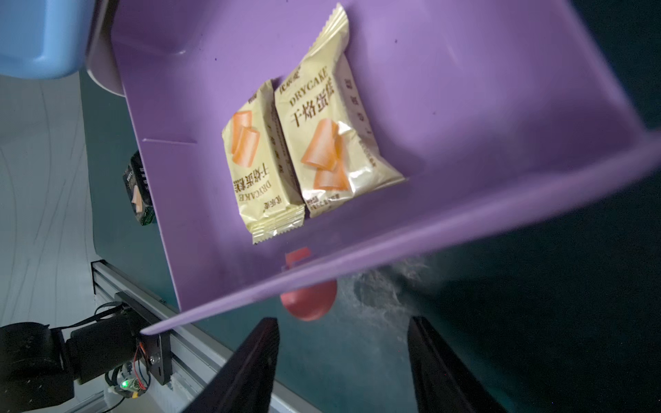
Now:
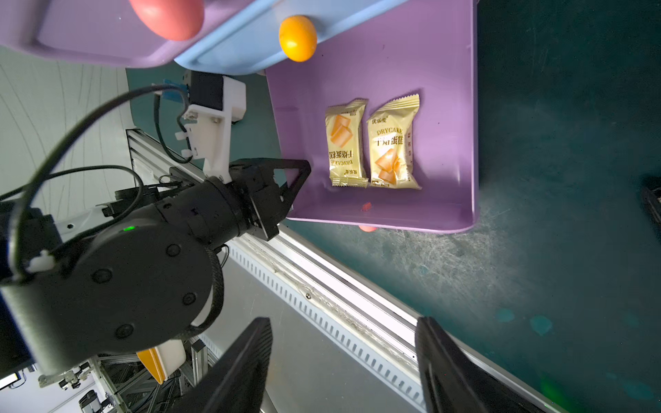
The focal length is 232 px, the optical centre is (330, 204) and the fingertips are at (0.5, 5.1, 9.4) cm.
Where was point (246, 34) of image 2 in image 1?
out of view
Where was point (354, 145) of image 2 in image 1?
[266, 150]
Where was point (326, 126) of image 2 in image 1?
[223, 142]
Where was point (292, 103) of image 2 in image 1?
[181, 132]
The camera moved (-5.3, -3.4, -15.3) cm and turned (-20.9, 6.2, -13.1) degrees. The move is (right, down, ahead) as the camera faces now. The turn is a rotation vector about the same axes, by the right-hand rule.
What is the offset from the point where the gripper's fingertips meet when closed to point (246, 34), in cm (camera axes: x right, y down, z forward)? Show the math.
In image 1: out of view, so can't triangulate
Depth: about 14.2 cm
Right of the camera: about -5.2 cm
Down from the camera: about -9.7 cm
From the fingertips = (right, down, depth) - fingertips = (-5.2, -9.7, 14.2) - (0.5, 5.1, 9.4) = (-5.7, -14.8, 4.8) cm
Is that point where the fingertips would close? no
